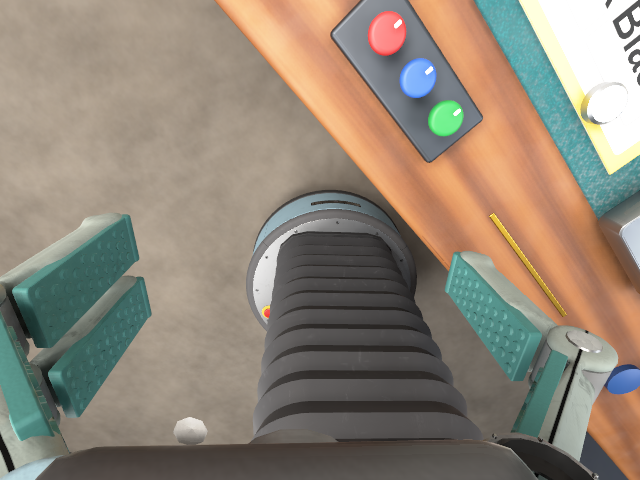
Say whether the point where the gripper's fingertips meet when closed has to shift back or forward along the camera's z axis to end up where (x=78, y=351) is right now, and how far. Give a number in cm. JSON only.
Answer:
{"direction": "back", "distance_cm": 3.8}

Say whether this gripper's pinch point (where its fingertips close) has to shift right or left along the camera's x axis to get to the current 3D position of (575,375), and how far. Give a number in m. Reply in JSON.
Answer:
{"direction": "right", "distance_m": 0.067}

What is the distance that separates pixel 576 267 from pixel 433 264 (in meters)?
0.868

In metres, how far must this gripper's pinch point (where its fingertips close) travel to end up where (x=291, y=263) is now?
0.635

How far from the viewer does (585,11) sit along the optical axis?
262 mm

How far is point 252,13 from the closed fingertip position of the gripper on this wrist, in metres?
0.232

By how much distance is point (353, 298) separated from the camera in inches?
24.79

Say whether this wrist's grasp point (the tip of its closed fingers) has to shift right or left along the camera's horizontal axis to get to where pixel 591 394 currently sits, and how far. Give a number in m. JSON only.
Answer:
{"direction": "right", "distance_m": 0.072}

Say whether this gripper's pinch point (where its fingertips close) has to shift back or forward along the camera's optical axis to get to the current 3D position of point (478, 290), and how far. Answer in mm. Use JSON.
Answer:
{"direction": "back", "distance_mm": 18}

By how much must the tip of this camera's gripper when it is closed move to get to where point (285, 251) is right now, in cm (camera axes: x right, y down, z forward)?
(-8.1, 1.8, 72.5)

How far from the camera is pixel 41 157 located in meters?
1.012

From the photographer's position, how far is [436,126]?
27.2cm

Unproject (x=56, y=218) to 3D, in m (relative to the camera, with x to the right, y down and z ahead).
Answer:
(-0.868, -0.071, 1.097)

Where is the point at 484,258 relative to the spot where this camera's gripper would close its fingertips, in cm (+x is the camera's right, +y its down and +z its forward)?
(7.0, -0.4, -0.8)

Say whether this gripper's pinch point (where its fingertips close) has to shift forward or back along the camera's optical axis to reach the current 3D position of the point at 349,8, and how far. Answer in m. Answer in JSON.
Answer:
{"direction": "forward", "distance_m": 0.129}

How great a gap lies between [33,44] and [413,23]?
1.103m

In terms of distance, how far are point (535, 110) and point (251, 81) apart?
2.700 feet

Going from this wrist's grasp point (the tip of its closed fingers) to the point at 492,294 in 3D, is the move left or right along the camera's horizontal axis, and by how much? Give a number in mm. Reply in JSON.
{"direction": "right", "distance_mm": 63}

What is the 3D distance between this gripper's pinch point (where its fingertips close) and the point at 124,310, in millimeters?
64

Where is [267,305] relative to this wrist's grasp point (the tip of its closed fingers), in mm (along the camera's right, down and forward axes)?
(-147, 182, 854)
